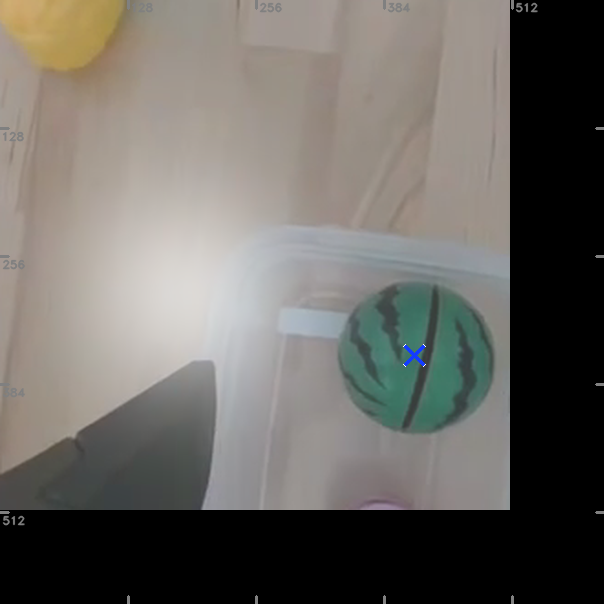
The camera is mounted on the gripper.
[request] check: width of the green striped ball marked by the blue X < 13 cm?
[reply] Yes
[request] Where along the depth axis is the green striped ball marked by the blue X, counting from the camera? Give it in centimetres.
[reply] 21.6
